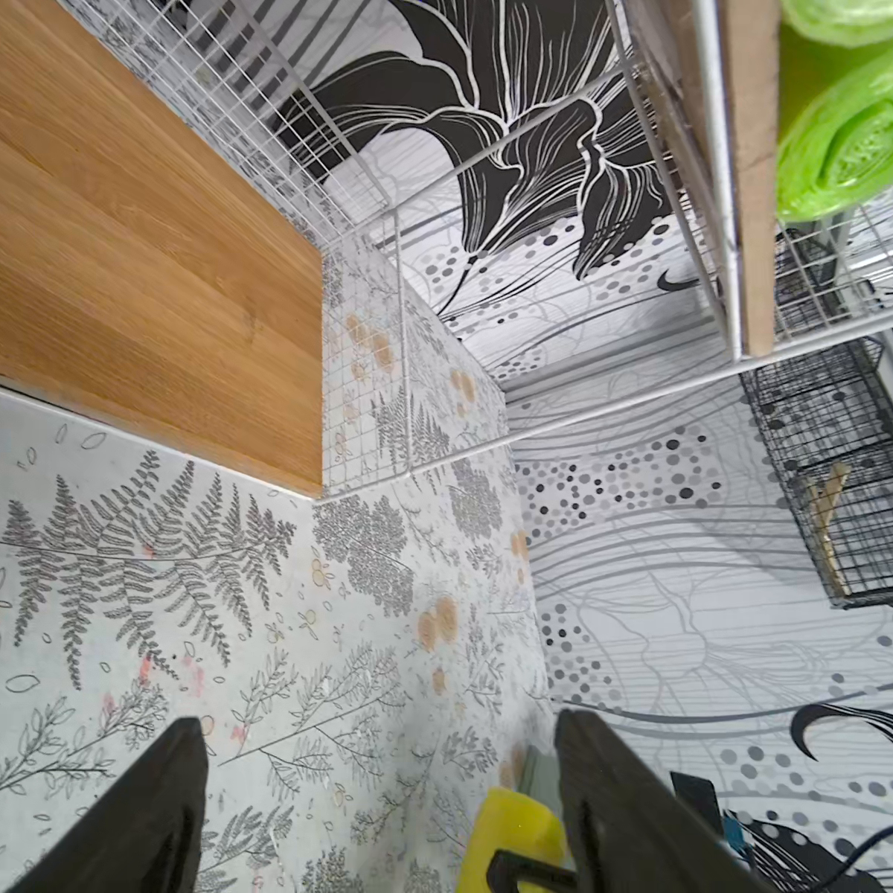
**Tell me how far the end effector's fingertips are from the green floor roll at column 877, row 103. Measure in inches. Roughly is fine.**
7 in

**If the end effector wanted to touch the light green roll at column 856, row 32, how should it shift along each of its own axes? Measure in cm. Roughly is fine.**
10 cm right, 11 cm up and 7 cm forward

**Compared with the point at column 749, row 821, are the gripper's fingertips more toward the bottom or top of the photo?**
top

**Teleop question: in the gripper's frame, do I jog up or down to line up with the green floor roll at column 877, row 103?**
up

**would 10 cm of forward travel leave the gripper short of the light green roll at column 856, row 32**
nope

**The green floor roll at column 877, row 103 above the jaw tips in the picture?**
yep

